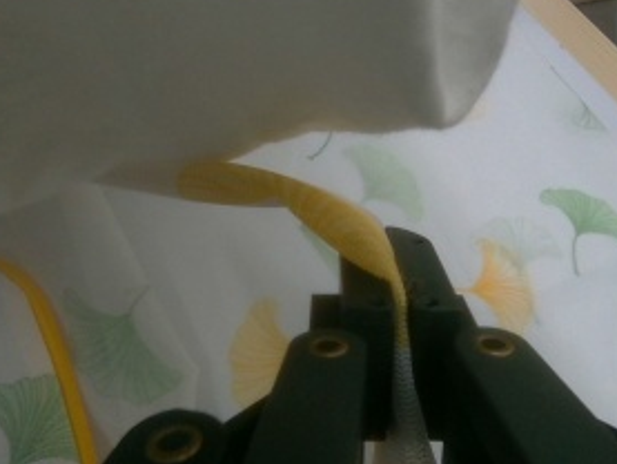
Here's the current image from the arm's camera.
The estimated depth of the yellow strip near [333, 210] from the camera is 11 cm.
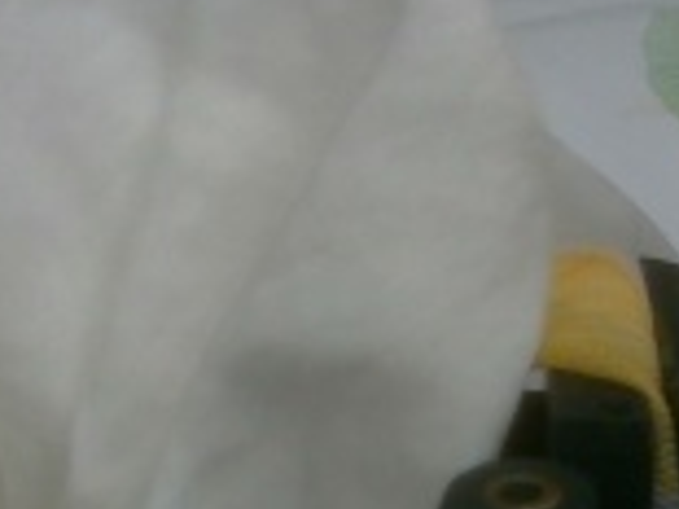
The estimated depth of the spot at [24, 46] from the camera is 18 cm.
